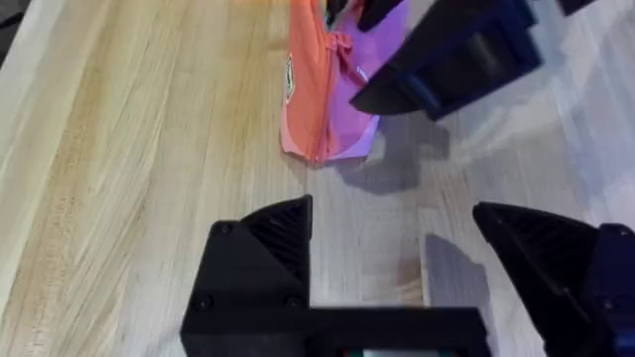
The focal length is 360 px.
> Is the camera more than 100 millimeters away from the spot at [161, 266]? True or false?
true
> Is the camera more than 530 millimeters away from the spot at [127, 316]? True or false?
false
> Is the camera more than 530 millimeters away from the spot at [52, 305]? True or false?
false
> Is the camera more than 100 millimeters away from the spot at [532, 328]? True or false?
true
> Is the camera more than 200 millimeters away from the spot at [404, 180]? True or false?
true
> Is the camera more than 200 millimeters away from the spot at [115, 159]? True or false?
true
